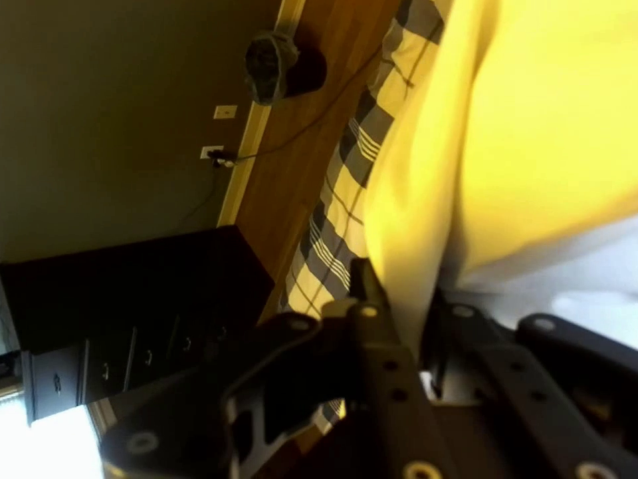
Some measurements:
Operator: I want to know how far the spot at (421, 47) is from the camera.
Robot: Somewhere near 870 millimeters.
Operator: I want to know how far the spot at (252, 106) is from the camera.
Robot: Somewhere near 2313 millimeters.
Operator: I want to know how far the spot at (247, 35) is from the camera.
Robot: Somewhere near 2031 millimeters.
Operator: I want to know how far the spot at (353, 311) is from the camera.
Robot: Somewhere near 129 millimeters.
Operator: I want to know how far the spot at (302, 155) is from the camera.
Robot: Somewhere near 2222 millimeters.
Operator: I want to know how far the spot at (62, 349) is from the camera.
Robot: Somewhere near 1972 millimeters.
